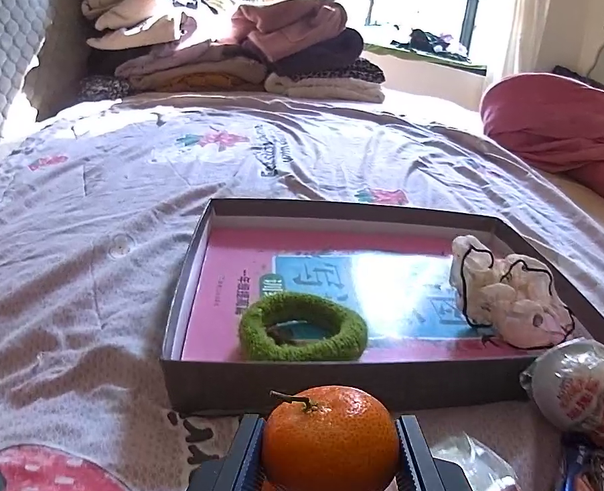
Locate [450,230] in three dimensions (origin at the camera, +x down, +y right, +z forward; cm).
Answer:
(-1.9, 15.4, 41.5)

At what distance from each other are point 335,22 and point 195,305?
1.169 meters

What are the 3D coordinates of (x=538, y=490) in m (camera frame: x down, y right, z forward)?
(0.118, 0.118, 0.154)

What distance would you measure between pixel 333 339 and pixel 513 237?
0.269 meters

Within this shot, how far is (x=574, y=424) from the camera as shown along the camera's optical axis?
169 mm

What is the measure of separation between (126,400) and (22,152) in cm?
59.8

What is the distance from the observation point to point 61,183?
470 millimetres

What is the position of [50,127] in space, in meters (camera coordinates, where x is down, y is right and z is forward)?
(-0.262, -0.511, 0.712)

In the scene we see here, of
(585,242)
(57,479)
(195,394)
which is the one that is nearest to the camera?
(57,479)

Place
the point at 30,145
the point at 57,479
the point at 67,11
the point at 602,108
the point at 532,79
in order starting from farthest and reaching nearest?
the point at 67,11, the point at 532,79, the point at 602,108, the point at 30,145, the point at 57,479

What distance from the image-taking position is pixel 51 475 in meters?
0.144

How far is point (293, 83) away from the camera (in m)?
1.208

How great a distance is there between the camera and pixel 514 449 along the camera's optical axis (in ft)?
0.578

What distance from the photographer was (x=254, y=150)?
2.003 feet

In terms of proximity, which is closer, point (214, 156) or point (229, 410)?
point (229, 410)

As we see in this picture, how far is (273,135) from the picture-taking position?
68.6 cm

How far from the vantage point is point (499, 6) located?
260.0cm

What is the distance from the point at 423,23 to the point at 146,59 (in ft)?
9.433

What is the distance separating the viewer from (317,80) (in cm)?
121.9

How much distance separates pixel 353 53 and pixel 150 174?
960 millimetres

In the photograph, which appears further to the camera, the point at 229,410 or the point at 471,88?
the point at 471,88

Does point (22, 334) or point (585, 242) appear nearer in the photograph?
point (22, 334)

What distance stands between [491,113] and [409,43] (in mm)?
2292
